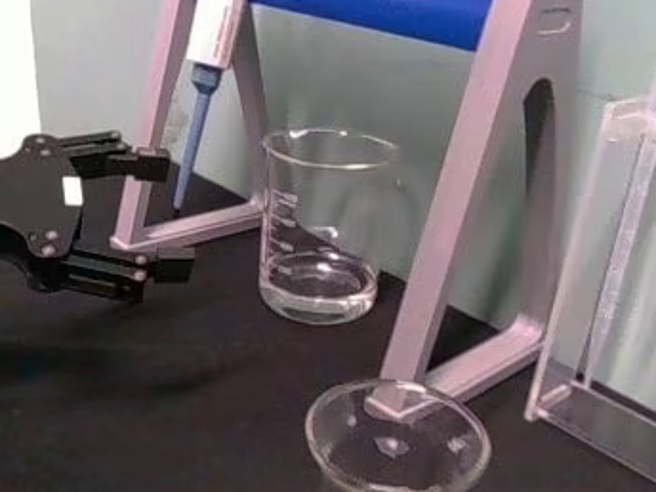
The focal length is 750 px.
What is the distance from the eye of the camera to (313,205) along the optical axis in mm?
487

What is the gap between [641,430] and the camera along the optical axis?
1.415 ft

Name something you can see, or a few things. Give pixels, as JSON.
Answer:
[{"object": "beaker", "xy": [321, 225]}]

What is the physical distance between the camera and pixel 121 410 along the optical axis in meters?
0.411

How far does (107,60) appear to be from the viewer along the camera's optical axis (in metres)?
0.880

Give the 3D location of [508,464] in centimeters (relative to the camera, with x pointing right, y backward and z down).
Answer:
(9.7, -40.3, 11.8)

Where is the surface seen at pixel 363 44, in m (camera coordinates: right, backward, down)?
(0.026, -0.583, -0.152)

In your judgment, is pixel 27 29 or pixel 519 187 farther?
pixel 27 29

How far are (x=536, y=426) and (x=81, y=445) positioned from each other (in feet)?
0.837

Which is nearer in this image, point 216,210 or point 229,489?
point 229,489

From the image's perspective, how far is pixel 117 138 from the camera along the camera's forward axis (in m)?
0.407

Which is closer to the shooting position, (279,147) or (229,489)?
(229,489)

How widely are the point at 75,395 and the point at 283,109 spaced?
0.339 m

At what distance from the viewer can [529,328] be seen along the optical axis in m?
0.501

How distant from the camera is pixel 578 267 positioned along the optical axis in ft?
1.341

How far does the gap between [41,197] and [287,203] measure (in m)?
0.178

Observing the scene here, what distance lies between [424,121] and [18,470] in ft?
1.183

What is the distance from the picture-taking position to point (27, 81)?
103.3 centimetres
